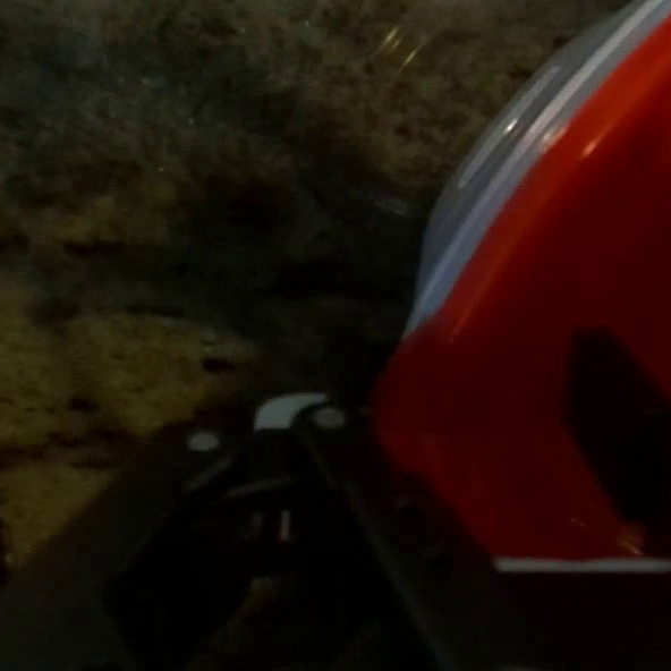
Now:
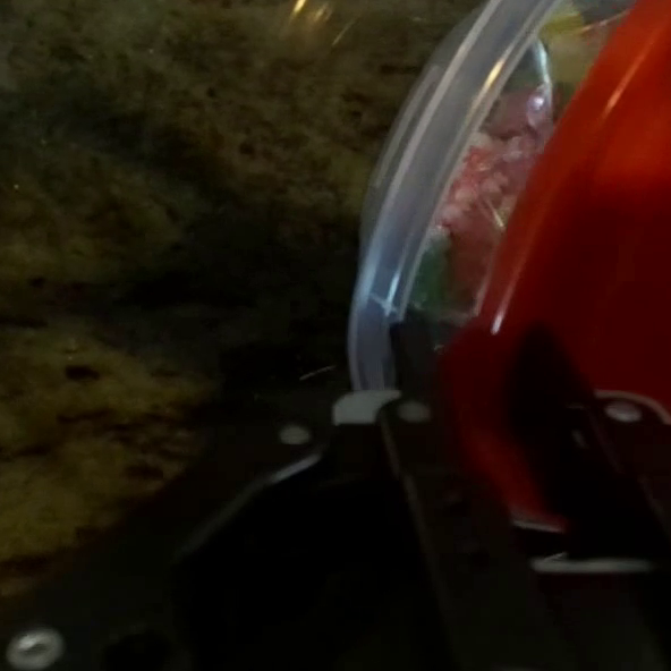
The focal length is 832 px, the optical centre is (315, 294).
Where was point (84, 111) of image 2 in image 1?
[234, 89]
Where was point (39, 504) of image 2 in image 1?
hidden
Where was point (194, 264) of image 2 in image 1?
[340, 253]
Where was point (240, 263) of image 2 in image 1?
[388, 253]
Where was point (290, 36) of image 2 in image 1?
[456, 6]
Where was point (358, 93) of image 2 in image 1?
[526, 69]
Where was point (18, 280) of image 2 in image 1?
[159, 267]
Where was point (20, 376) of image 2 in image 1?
[157, 367]
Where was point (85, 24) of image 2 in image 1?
out of view
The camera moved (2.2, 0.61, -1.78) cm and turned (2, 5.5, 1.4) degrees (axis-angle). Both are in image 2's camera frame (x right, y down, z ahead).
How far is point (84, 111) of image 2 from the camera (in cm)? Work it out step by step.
Same point in image 1: (234, 89)
Lens distortion: small
Without the rotation = (234, 89) rotated by (-2, -5.5, -1.4) degrees = (149, 120)
Parallax in x = 149 - 84 = 65 px
Pixels from centre = 149 - 315 = -166 px
Depth = (focal length * move right - pixels from centre * move ahead) / parallax = (832 * 2.2 - (-166) * (-1.78)) / 65 = (1830.4 - 295.48) / 65 = 1534.92 / 65 = 23.6 cm
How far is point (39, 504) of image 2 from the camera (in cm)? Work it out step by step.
Same point in image 1: hidden, so can't triangulate
Depth by eye ~ 28.0 cm
